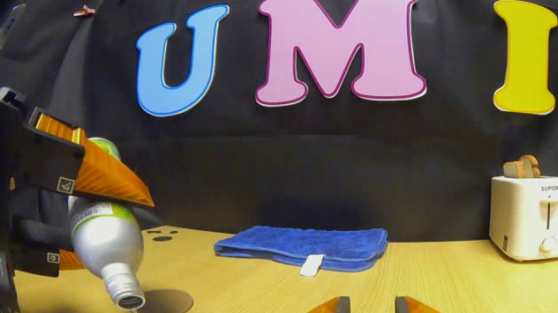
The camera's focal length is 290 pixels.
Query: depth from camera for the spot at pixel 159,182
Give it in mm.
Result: About 836 millimetres.
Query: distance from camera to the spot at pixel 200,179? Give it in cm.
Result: About 77.2 centimetres.
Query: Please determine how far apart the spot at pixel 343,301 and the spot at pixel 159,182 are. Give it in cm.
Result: About 82.1 centimetres.
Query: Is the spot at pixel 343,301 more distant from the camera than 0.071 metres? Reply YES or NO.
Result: YES.
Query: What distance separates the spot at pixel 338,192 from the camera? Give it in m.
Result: About 0.640 metres.
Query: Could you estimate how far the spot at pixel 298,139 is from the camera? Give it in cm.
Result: About 65.1 centimetres.
